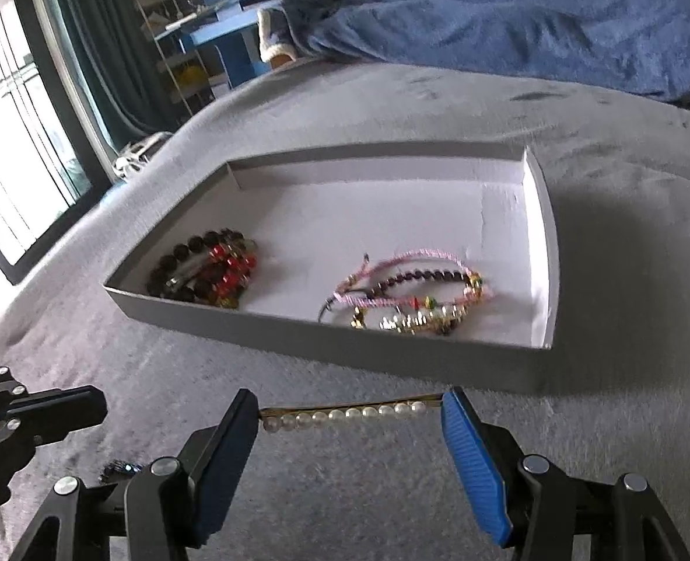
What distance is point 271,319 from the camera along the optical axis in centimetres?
16.5

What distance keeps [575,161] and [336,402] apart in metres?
0.323

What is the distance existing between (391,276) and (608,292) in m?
0.137

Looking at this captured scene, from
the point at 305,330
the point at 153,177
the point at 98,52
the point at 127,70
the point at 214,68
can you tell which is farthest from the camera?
the point at 214,68

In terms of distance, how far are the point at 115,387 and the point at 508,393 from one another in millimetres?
240

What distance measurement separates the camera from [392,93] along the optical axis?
550 mm

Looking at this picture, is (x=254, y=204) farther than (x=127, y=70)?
No

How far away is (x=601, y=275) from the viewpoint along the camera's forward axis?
183 mm

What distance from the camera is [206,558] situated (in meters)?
0.113

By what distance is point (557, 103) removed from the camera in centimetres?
43.2

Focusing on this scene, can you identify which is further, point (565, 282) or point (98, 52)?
point (98, 52)

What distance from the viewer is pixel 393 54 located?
789 millimetres

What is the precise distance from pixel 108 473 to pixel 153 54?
88.27 inches

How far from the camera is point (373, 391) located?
6.47 inches

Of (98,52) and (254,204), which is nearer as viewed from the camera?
(254,204)

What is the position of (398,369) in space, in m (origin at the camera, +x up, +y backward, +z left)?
(-0.042, -0.164, -0.025)

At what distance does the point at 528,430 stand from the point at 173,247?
0.300 m

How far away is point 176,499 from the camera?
0.063 metres

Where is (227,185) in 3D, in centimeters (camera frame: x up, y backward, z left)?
(10.1, -35.3, 12.2)

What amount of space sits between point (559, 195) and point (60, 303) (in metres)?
0.501

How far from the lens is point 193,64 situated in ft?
5.870

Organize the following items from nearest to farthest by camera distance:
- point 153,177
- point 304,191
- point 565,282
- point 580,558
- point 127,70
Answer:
point 580,558 < point 565,282 < point 304,191 < point 153,177 < point 127,70

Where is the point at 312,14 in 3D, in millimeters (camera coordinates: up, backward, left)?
(805, -864, 96)
